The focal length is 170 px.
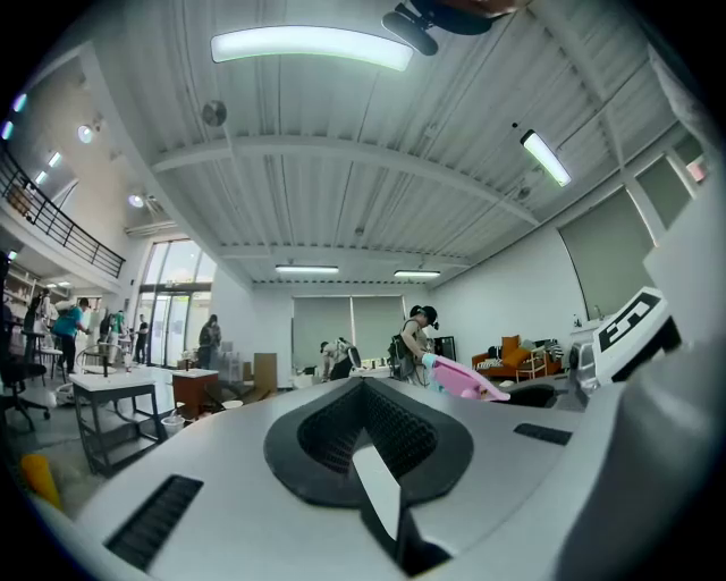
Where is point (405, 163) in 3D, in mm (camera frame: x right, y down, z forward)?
(407, -1226, 1392)

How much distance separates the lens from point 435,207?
2.252m

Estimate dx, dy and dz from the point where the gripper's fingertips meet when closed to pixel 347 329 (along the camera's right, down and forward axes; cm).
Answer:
(-46.5, 108.5, 487.7)

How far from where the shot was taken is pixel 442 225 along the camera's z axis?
2.661 m

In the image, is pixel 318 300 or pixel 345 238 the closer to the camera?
pixel 345 238

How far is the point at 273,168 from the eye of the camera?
1.479m

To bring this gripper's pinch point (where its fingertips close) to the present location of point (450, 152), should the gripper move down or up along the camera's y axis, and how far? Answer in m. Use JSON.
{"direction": "up", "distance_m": 1.544}

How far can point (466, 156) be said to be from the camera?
1424mm

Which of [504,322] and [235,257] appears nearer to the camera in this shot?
[235,257]

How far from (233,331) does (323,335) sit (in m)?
2.466

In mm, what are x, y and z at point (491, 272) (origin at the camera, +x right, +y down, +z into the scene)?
(3103, -449, 3546)

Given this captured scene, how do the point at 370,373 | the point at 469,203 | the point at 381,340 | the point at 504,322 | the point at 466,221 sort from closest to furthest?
1. the point at 469,203
2. the point at 466,221
3. the point at 504,322
4. the point at 370,373
5. the point at 381,340

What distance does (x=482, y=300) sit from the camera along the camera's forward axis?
3.770 meters

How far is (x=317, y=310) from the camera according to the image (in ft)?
15.848

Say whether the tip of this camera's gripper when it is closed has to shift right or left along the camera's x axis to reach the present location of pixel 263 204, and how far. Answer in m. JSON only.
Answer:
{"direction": "left", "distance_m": 1.320}

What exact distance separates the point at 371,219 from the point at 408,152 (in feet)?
3.776

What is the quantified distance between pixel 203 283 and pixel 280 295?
93.48 inches

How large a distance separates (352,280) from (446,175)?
376.3cm

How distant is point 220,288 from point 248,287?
0.929 meters

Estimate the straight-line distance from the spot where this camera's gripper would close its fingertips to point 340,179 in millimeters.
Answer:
2145

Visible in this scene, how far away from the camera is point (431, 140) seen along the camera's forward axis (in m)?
1.281

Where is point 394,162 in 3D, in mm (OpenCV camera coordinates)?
(294, -1218, 1379)

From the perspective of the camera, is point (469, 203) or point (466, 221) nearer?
point (469, 203)

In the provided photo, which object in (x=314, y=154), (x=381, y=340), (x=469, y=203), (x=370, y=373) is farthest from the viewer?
(x=381, y=340)

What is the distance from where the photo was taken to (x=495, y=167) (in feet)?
4.910

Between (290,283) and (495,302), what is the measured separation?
209.86 inches

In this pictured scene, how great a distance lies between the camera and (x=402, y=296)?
5842 millimetres
